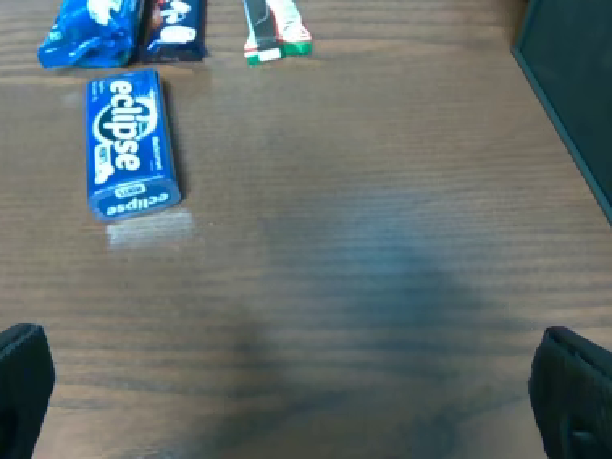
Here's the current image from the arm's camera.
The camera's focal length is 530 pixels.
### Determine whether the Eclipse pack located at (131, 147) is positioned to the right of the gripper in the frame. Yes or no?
No

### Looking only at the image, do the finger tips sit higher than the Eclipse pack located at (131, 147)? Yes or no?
No

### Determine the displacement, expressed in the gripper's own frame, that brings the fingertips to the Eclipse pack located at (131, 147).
71 mm left, 26 mm down, 151 mm forward

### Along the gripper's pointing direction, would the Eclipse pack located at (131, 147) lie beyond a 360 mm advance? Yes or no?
No

